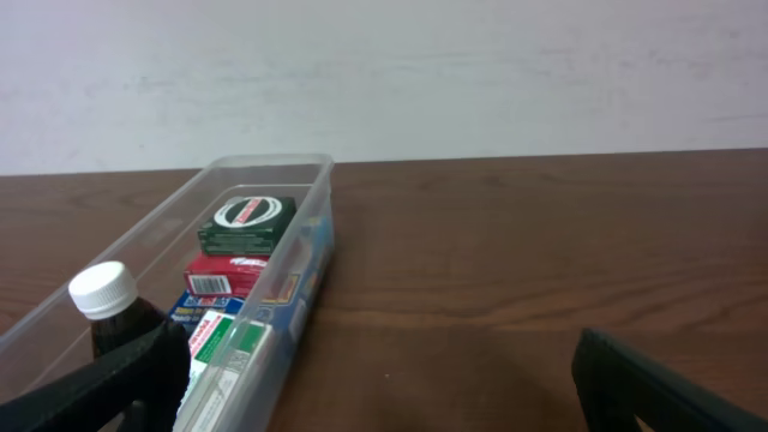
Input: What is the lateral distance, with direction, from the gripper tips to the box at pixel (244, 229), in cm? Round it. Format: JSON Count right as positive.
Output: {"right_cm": -11}
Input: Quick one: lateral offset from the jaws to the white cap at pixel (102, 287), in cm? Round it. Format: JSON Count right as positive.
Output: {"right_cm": -15}
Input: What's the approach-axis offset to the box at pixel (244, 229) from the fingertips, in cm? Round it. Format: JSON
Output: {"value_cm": 19}
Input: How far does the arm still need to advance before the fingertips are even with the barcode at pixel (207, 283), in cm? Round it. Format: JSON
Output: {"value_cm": 18}
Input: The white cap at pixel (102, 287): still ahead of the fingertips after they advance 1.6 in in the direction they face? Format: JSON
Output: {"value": true}
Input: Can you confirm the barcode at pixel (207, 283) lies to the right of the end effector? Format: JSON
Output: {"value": false}
